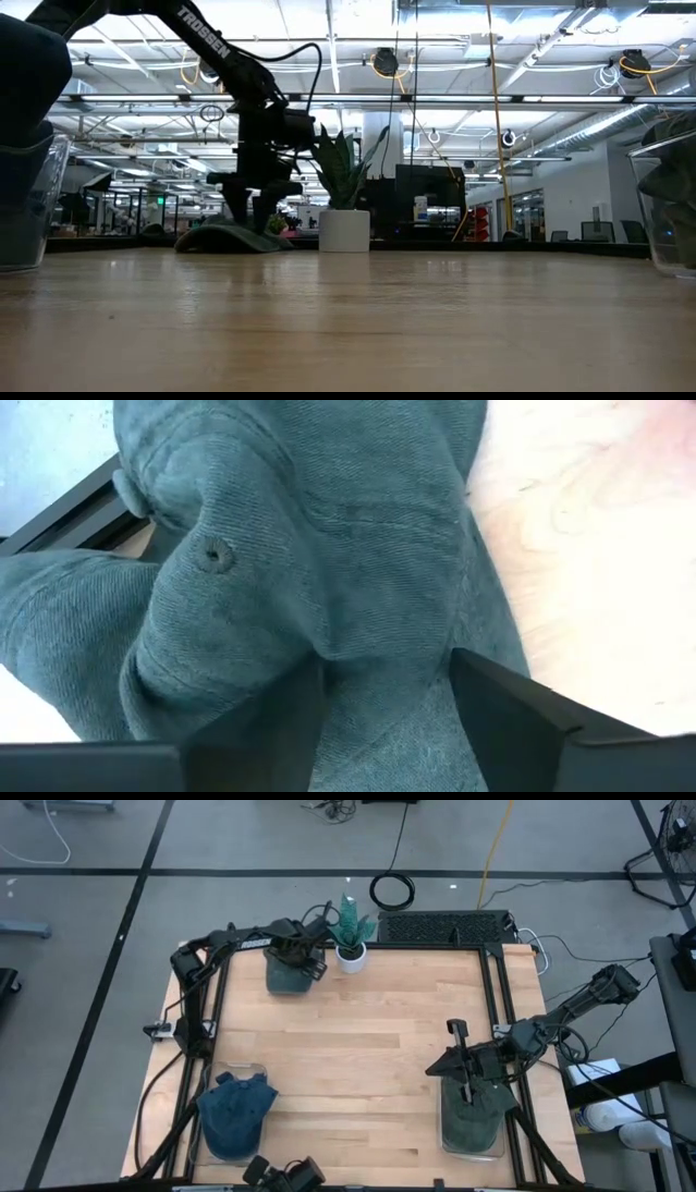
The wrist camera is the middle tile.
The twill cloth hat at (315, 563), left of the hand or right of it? From the hand's current position, the twill cloth hat at (315, 563) is to the left.
